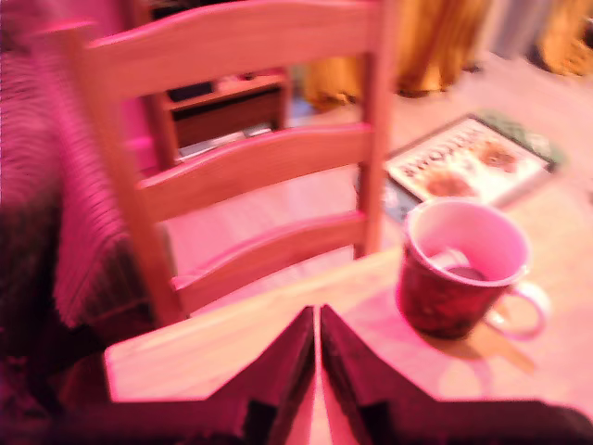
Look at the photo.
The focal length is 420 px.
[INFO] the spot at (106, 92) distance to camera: 34.6 cm
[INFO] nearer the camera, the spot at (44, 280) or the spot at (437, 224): The spot at (437, 224)
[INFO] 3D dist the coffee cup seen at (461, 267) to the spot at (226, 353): 19.1 cm
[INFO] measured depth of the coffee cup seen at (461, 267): 32.8 cm
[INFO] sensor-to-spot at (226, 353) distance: 30.7 cm
